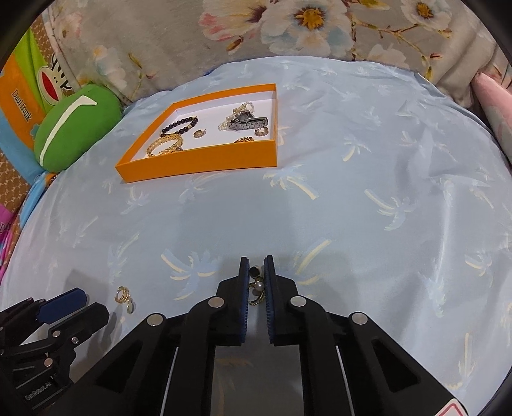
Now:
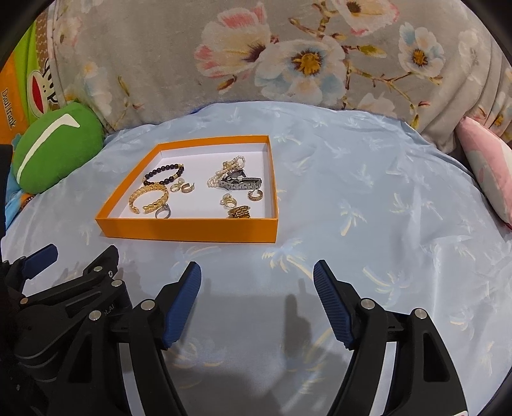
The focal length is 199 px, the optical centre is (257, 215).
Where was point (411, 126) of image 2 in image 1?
[425, 77]
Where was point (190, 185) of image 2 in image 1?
[202, 130]
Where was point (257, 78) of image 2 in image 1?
[264, 36]
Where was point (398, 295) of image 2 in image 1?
[403, 219]
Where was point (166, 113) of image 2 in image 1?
[180, 77]
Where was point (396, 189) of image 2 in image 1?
[405, 128]
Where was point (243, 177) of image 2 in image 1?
[251, 118]
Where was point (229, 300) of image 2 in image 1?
[229, 214]
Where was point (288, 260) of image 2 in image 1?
[288, 180]
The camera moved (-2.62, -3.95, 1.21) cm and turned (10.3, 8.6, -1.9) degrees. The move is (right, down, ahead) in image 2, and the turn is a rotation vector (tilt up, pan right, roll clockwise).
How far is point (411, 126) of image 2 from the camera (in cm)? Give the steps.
Same point in image 1: (425, 77)
Lens distortion: too large to triangulate
Depth ≈ 39.9 cm
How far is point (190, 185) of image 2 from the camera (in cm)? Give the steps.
Same point in image 1: (202, 130)
Lens distortion: too large to triangulate
Depth ≈ 27.0 cm
